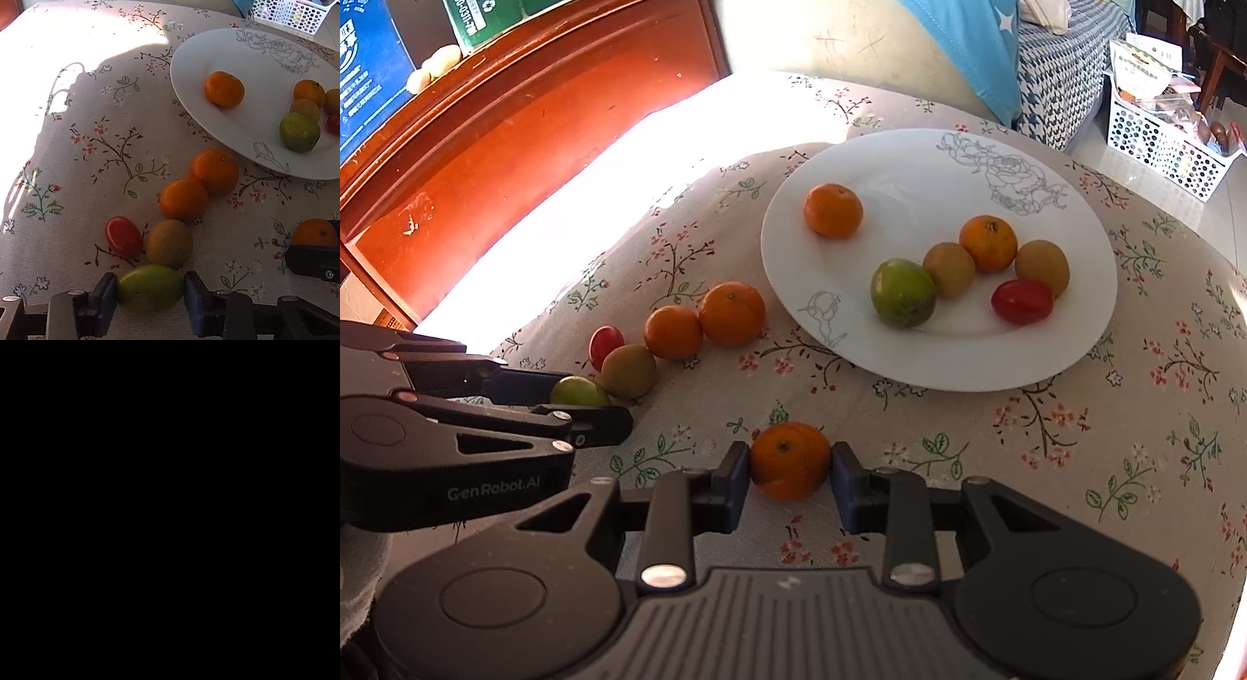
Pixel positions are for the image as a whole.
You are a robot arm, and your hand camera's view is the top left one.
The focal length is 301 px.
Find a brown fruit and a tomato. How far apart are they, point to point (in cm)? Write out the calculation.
Brown fruit: at (169, 243), depth ≈ 16.2 cm
Tomato: at (123, 236), depth ≈ 17.0 cm
Difference in the image plane ≈ 2.6 cm
Depth difference = 17.0 − 16.2 = 0.8 cm
Straight-line distance = √(difference in the image plane² + depth difference²) = √(2.6² + 0.8²) = 2.7 cm
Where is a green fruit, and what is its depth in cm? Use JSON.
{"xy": [151, 288], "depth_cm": 13.4}
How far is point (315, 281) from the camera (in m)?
0.17
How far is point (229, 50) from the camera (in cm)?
27.3
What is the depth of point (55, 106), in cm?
23.7
